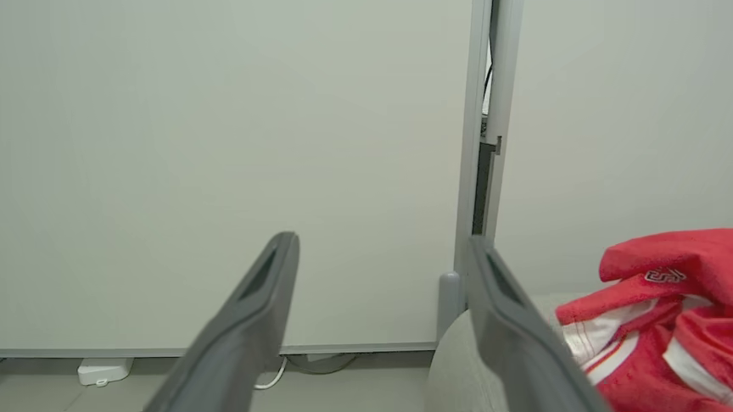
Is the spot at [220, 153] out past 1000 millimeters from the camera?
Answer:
No.
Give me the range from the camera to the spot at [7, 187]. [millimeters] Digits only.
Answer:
727
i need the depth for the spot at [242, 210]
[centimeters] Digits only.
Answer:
74.3
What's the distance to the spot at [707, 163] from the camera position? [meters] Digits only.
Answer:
0.706
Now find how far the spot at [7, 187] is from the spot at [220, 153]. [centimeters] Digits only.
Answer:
38.3
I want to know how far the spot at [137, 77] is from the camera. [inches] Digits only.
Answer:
26.5
